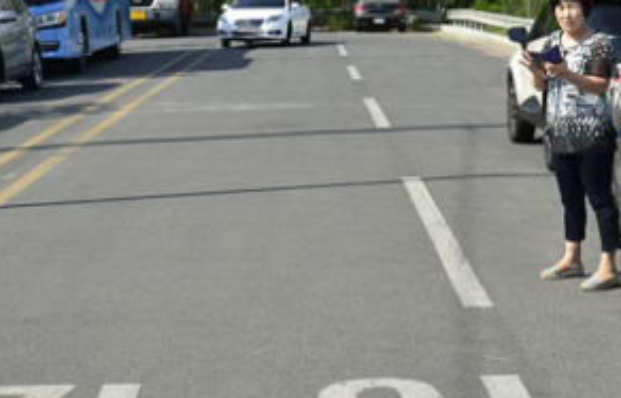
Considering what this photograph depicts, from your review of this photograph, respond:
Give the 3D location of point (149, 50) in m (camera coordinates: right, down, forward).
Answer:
(-4.10, -3.82, 41.76)

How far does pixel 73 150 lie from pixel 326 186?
3960 millimetres

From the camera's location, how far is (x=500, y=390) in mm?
6294

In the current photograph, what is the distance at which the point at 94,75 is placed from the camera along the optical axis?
29.7 metres

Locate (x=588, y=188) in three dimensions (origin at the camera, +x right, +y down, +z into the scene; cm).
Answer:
(149, -6, 858)

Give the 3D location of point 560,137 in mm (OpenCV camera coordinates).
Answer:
(1330, -329, 8512)

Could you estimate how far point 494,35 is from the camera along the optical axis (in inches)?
1793

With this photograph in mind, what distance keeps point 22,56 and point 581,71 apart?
56.3ft

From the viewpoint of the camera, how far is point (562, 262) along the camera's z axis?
8771 mm

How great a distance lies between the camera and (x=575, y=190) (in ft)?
28.5

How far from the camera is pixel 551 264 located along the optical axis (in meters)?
9.20

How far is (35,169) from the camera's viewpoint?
14.5 metres

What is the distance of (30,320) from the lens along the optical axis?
7.86m

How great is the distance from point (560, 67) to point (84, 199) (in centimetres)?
511

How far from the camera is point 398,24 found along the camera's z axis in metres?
60.1
